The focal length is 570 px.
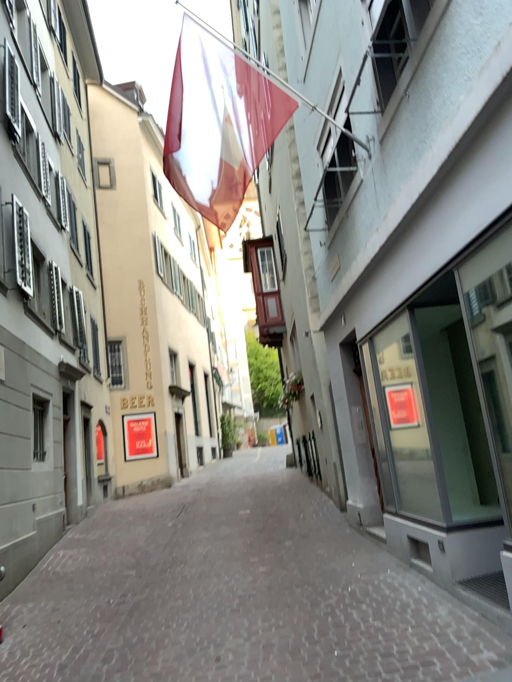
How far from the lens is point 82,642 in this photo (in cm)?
462

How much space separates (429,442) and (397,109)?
2744 mm

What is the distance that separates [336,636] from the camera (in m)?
3.98

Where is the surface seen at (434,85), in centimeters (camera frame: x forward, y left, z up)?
(381, -118, 169)

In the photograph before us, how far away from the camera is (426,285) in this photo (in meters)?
4.23

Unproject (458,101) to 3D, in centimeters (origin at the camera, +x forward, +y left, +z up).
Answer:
(331, -117, 138)

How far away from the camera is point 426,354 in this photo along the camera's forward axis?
4.71 m

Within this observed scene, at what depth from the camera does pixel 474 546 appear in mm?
4445

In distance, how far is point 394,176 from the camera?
4648 millimetres

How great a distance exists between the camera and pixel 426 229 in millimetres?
4211

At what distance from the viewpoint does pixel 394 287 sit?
4.96m

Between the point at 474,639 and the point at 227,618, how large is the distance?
1.98 m

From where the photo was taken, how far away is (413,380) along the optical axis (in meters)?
4.93

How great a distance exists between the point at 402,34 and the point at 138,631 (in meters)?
5.07

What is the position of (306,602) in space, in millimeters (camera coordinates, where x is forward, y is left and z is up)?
(4723, -410, -2173)
